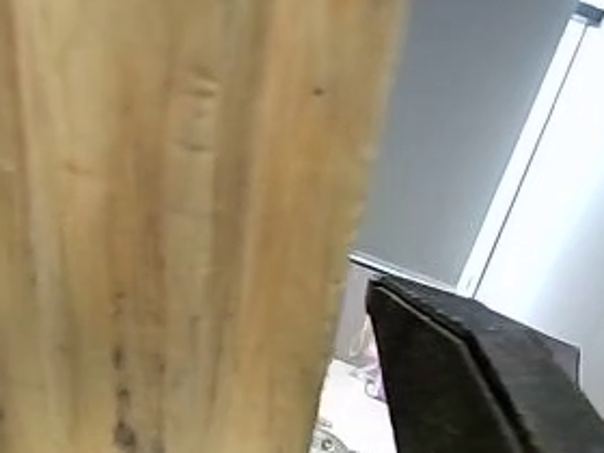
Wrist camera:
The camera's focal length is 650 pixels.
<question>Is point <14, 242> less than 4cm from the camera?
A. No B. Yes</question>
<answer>A.</answer>
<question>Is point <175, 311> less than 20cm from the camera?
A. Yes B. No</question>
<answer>A.</answer>
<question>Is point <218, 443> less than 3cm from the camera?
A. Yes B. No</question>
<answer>B.</answer>
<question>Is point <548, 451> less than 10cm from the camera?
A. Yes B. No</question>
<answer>A.</answer>
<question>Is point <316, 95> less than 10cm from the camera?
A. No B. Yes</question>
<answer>B.</answer>
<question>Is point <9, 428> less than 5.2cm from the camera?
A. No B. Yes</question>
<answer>A.</answer>
